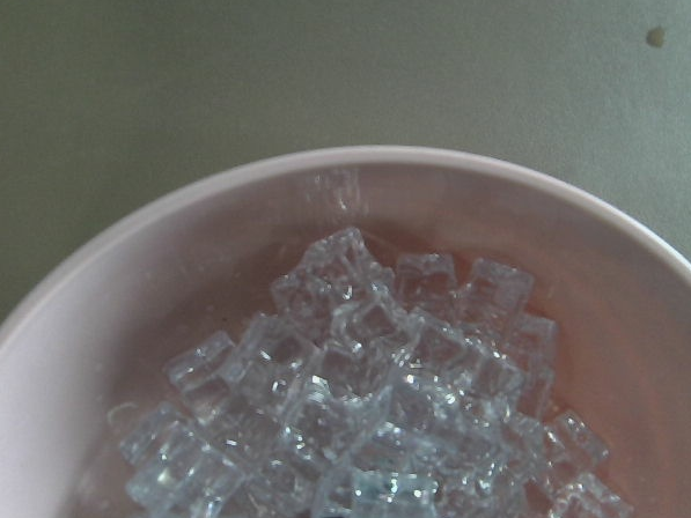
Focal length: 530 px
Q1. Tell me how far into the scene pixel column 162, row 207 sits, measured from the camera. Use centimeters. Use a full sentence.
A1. From the lens, pixel column 162, row 207 is about 14.0 centimeters away.

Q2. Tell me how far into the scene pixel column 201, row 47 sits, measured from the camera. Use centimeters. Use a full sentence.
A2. From the lens, pixel column 201, row 47 is about 20.2 centimeters away.

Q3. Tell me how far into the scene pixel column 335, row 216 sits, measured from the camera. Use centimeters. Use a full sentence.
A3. From the lens, pixel column 335, row 216 is about 16.6 centimeters away.

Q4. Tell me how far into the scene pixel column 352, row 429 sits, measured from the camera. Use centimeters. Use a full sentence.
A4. From the lens, pixel column 352, row 429 is about 16.4 centimeters away.

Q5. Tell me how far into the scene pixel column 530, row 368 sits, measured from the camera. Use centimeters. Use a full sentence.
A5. From the lens, pixel column 530, row 368 is about 17.5 centimeters away.

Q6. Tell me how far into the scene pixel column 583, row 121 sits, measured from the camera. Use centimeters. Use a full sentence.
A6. From the lens, pixel column 583, row 121 is about 21.2 centimeters away.

